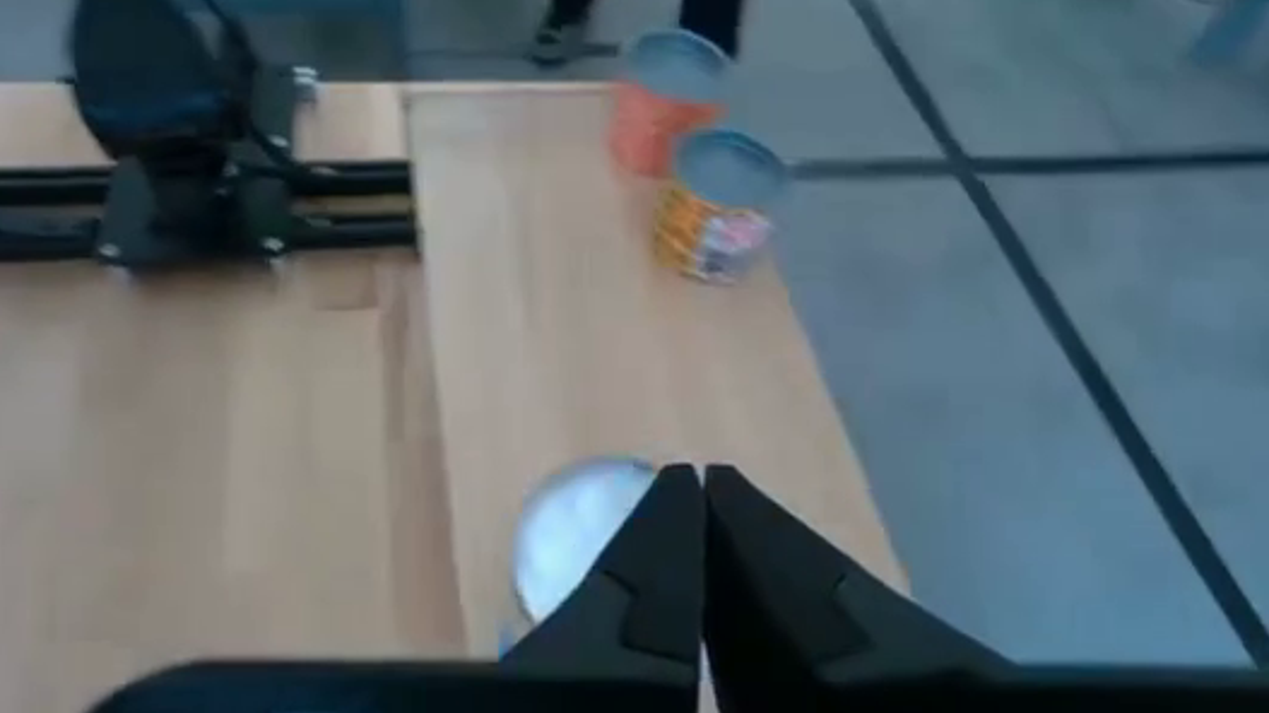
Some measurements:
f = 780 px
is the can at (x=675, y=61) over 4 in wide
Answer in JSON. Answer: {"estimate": false}
